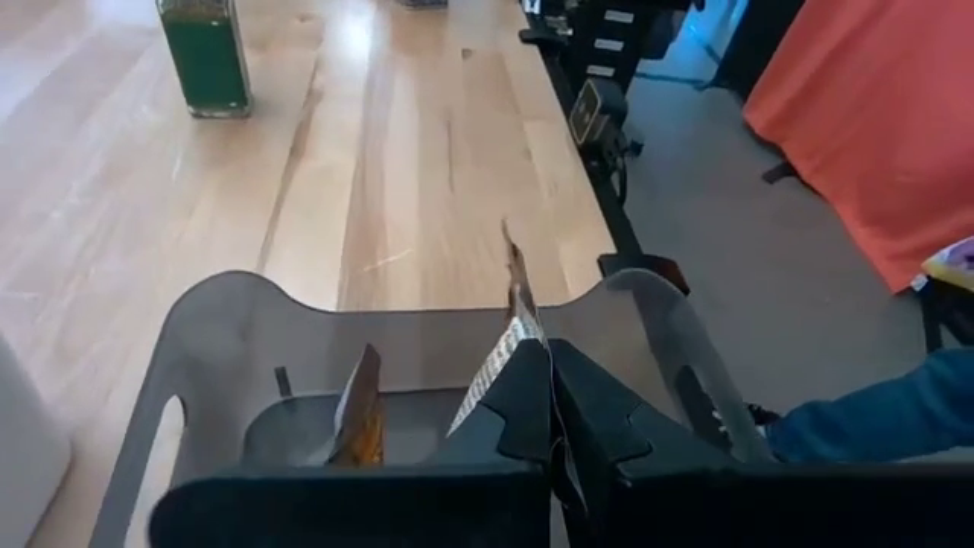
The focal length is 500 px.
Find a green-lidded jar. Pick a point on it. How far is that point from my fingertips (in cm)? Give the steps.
Where the fingertips would meet: pixel (536, 365), depth ≈ 11.0 cm
Green-lidded jar: pixel (201, 28), depth ≈ 32.6 cm
Forward = object depth - fingertip depth = 32.6 - 11.0 = 21.6 cm
Right of the fingertips ≈ -20.3 cm
Down from the fingertips ≈ -18.7 cm
Distance = sqrt(forward^2 + right^2 + down^2) = sqrt(21.6^2 + (-20.3)^2 + (-18.7)^2) = 35.0 cm
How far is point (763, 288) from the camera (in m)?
1.568
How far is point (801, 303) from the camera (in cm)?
154.8
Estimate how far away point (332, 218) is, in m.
0.319
